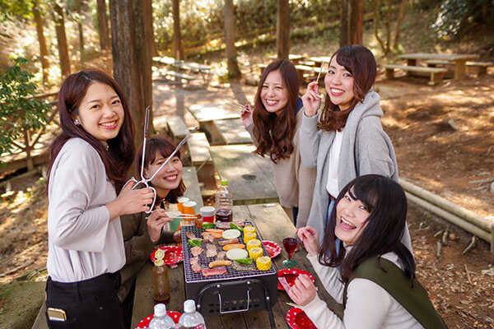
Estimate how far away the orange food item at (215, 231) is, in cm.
208.9
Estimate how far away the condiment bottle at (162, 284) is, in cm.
192.0
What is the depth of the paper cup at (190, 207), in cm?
258.6
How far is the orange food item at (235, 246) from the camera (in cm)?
192.2
